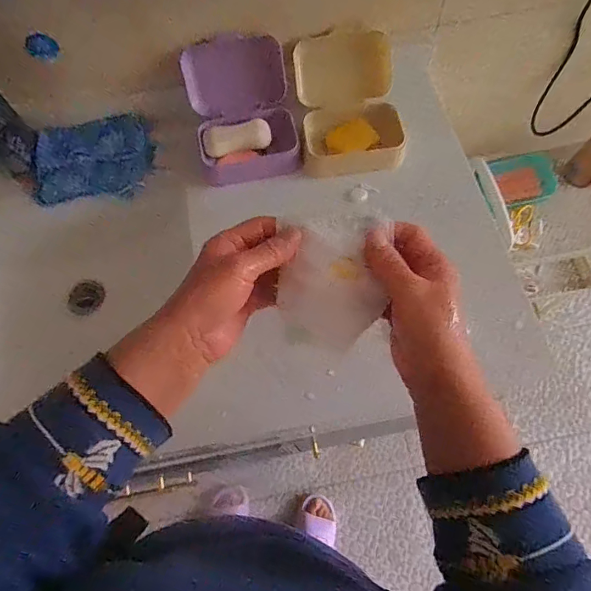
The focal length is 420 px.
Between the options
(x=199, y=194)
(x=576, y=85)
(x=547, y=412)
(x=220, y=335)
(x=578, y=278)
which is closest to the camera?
(x=220, y=335)

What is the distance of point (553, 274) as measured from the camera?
3.465ft

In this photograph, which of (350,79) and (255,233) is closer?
(255,233)

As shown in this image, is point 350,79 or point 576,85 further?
point 576,85

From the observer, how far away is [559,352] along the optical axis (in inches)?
50.81

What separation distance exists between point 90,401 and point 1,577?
102 millimetres

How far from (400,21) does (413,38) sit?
0.03 meters

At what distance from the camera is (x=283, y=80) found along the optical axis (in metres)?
0.57

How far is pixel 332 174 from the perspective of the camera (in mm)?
569

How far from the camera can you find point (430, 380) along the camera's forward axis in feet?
0.99

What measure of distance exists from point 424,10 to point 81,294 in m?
0.66

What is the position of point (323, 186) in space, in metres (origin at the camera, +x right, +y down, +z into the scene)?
(0.037, -0.147, 0.568)

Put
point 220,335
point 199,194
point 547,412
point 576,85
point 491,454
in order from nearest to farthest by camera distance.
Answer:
point 491,454, point 220,335, point 199,194, point 576,85, point 547,412

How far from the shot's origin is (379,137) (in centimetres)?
56.1

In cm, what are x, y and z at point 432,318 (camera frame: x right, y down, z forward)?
(9.6, 1.6, 29.6)

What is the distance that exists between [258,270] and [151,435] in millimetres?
161

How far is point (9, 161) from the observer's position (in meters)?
0.57

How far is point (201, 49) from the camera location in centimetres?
54.6

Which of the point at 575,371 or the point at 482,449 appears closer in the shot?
the point at 482,449

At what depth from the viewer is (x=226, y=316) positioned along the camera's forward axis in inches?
12.31

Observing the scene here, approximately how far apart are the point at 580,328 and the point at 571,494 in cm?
48.9

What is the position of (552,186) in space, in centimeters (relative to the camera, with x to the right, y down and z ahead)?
(50.0, -21.2, 82.1)

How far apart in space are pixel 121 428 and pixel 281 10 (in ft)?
1.89
